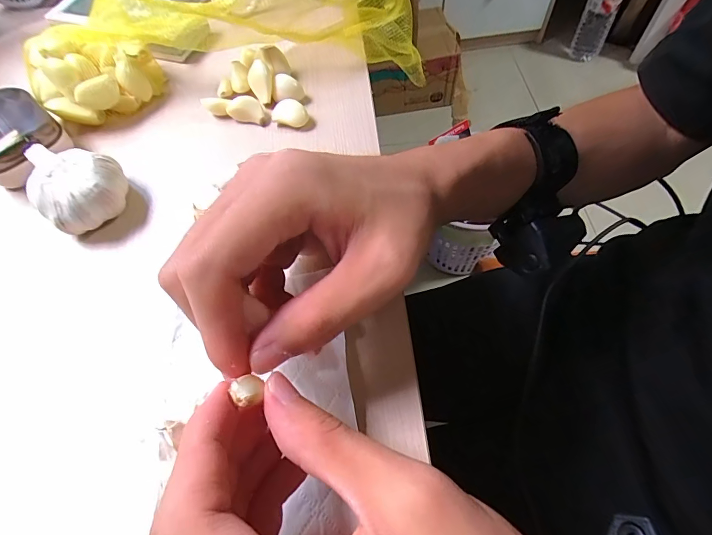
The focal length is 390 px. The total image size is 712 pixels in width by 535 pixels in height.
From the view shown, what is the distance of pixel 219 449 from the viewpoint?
0.359ft

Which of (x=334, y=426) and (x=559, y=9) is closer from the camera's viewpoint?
(x=334, y=426)

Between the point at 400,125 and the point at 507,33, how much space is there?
0.615 m

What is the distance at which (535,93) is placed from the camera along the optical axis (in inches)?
61.09

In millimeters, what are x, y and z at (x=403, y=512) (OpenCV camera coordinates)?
(13, 66, 106)

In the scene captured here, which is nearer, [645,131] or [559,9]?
[645,131]

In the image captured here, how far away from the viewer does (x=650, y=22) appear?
4.577 ft

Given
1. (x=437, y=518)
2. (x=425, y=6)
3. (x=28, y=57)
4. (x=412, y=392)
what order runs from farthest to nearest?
(x=425, y=6) > (x=28, y=57) > (x=412, y=392) > (x=437, y=518)

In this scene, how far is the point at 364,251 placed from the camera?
14.0 cm

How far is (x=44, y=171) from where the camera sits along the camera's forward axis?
208 mm

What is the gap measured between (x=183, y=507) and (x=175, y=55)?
12.33 inches

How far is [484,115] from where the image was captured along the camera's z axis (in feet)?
4.908

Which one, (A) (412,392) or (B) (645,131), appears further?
(B) (645,131)

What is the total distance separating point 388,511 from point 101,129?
0.295 metres

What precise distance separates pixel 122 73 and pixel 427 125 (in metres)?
1.298

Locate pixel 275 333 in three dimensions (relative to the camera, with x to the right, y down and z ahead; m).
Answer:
(-0.027, 0.022, 0.134)

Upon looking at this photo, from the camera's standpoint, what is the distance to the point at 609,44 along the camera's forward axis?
4.996 feet

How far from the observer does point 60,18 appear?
0.310m

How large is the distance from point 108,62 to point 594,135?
32.8cm

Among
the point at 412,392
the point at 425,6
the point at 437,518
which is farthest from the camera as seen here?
the point at 425,6

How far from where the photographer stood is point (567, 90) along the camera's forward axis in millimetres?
1559

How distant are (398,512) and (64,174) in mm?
227

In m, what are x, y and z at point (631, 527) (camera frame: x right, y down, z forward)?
(0.124, 0.117, 0.178)
